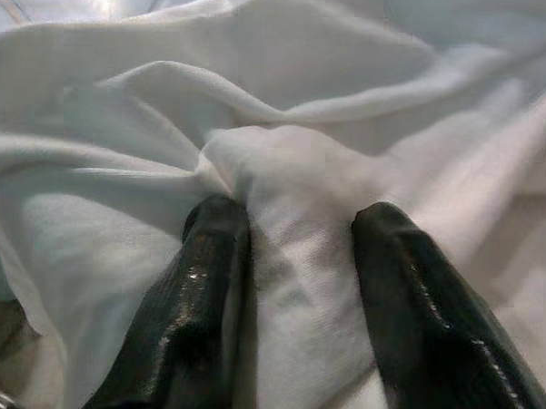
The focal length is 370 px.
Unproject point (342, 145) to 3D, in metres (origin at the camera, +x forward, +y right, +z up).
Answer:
(0.110, 0.021, 0.017)

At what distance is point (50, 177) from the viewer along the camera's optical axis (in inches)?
3.89

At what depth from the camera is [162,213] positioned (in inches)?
3.83

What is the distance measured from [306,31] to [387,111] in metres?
0.036

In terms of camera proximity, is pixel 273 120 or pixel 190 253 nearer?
pixel 190 253

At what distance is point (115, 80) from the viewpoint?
0.102 meters

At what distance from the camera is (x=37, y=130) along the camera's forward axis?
0.103 metres

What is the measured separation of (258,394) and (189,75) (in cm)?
8.4

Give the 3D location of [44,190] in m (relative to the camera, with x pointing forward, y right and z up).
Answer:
(0.098, -0.062, 0.004)

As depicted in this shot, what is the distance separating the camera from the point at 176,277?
0.212ft

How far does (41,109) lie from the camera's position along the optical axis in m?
0.105

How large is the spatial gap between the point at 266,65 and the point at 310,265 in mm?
67

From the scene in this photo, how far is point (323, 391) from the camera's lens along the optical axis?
73 mm

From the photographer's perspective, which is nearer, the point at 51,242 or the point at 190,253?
the point at 190,253

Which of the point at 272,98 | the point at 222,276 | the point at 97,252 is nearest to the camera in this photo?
the point at 222,276

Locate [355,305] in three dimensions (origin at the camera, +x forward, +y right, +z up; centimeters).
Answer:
(8.2, 1.8, -2.2)

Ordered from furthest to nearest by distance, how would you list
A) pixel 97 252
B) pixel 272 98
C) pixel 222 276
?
pixel 272 98
pixel 97 252
pixel 222 276

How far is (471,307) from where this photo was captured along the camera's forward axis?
0.062 metres

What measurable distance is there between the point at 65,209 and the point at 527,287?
12.3 centimetres

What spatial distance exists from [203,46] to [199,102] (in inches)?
0.83

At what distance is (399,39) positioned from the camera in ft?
0.396

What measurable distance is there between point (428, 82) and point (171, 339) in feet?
0.345

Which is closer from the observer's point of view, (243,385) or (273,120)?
(243,385)
